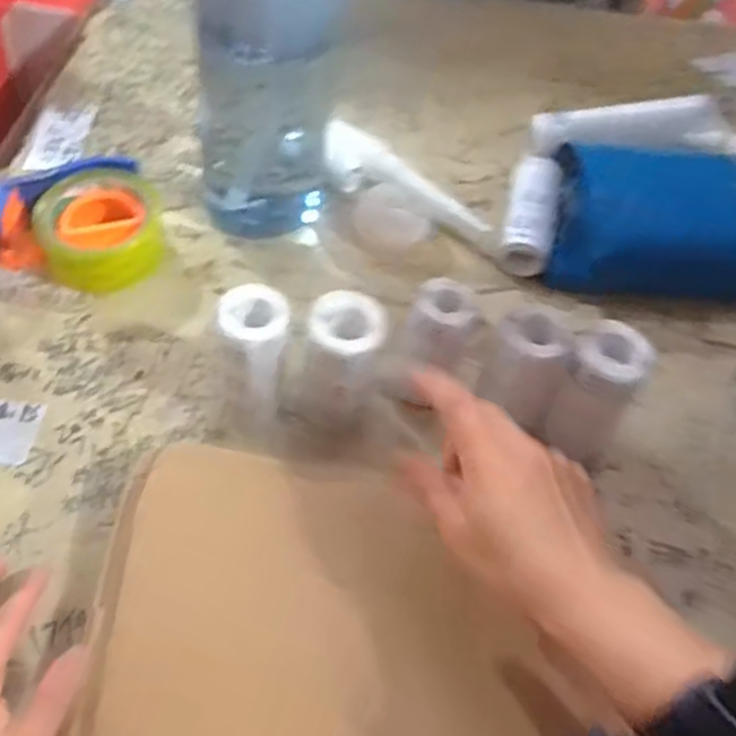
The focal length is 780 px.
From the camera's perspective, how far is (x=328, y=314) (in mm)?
498

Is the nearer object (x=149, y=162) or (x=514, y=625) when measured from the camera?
(x=514, y=625)

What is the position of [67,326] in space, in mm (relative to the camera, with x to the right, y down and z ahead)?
(-240, -33, 592)

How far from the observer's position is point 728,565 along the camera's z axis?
545 mm

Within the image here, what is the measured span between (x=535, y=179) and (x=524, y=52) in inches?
10.85

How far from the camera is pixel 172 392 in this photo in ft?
1.86

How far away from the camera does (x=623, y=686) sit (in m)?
0.36

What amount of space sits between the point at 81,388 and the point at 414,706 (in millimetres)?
315

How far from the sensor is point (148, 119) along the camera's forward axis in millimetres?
761

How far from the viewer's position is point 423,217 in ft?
2.24

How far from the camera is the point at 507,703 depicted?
0.45 meters

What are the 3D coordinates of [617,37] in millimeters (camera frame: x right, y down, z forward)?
(303, -409, 1000)

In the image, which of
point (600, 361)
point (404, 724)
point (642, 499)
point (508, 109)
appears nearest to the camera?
point (404, 724)

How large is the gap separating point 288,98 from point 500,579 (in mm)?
401

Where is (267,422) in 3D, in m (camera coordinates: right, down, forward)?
(-0.075, 0.039, 0.563)

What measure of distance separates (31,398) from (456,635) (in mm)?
337

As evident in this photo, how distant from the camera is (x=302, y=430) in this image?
1.847 ft

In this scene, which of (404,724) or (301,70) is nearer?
(404,724)

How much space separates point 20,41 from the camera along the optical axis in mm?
1048

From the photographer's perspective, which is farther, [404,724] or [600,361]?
[600,361]

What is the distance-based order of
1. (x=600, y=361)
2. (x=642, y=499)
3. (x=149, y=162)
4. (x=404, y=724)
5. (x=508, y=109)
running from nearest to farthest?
1. (x=404, y=724)
2. (x=600, y=361)
3. (x=642, y=499)
4. (x=149, y=162)
5. (x=508, y=109)

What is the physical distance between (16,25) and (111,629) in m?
0.94

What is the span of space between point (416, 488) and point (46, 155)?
20.37 inches
